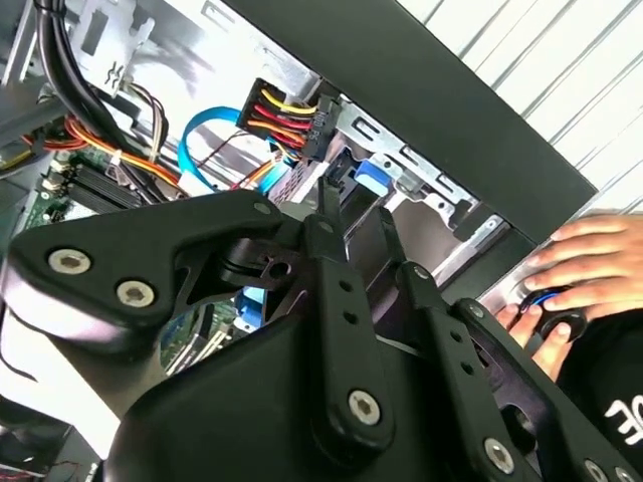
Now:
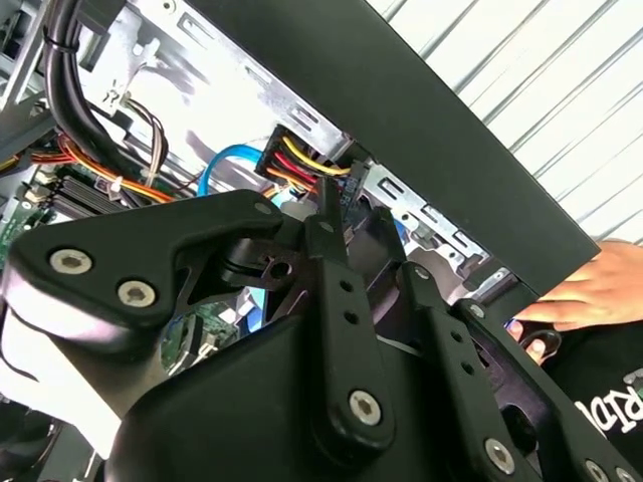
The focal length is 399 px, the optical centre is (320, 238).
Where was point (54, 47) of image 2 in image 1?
[43, 12]
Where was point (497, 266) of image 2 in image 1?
[488, 213]
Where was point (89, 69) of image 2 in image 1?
[91, 53]
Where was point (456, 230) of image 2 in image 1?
[439, 173]
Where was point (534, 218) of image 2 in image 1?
[520, 155]
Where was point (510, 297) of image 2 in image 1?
[505, 247]
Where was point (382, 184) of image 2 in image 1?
[356, 124]
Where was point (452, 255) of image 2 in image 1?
[441, 205]
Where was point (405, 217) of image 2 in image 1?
[387, 164]
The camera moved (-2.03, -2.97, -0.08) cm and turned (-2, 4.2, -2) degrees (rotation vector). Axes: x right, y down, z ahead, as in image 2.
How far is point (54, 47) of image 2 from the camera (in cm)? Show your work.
Match in image 1: (43, 12)
Lens distortion: small
Corrected for the turn = (43, 12) rotated by (2, -4.2, 2) degrees = (0, -31)
Parallax in y = -31 - 47 = -78 px
Pixels from centre = -31 - 238 = -269 px
Depth = (focal length * move down - pixels from centre * move ahead) / parallax = (399 * (-2.97) - (-269) * (-0.08)) / (-78) = (-1185.03 - 21.52) / (-78) = -1206.55 / (-78) = 15.5 cm
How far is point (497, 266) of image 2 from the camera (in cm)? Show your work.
Match in image 1: (488, 213)
Lens distortion: small
Corrected for the turn = (488, 213) rotated by (2, -4.2, 2) degrees = (456, 205)
Parallax in y = 205 - 266 = -61 px
Pixels from centre = 205 - 238 = -33 px
Depth = (focal length * move down - pixels from centre * move ahead) / parallax = (399 * (-2.97) - (-33) * (-0.08)) / (-61) = (-1185.03 - 2.64) / (-61) = -1187.67 / (-61) = 19.5 cm
